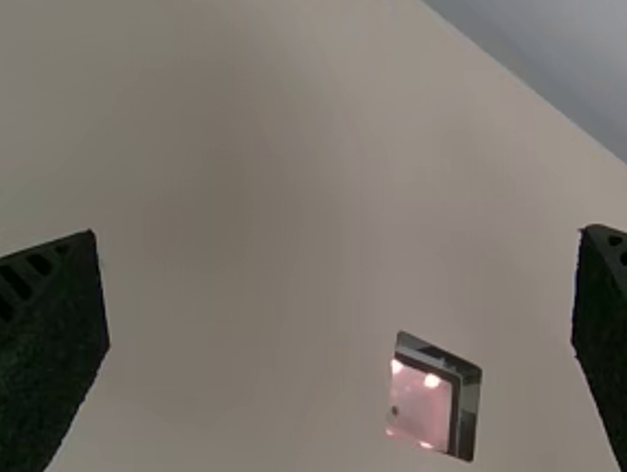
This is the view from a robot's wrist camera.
**Question:** What depth would a depth sensor at the camera report for the surface at 20,407?
**Answer:** Approximately 10.7 cm.

**Question:** For this image, determine the depth of the surface at 137,159.
**Answer:** Approximately 35.8 cm.

**Question:** Need depth of the surface at 31,192 from the camera.
**Answer:** Approximately 32.7 cm.

**Question:** Depth comparison between the surface at 20,422 and the surface at 115,442: which is farther?
**Answer:** The surface at 115,442.

**Question:** The surface at 147,275 to the surface at 20,422, how far?
**Answer:** Approximately 24.2 cm.

